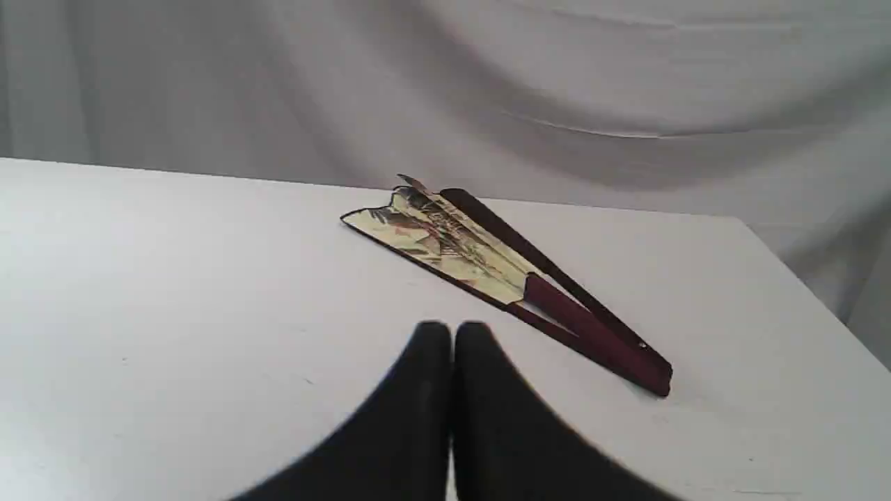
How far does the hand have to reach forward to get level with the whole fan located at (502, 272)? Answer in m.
0.380
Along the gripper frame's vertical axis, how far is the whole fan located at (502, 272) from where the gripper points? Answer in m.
down 0.157
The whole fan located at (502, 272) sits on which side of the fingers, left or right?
right
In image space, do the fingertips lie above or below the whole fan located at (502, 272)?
below
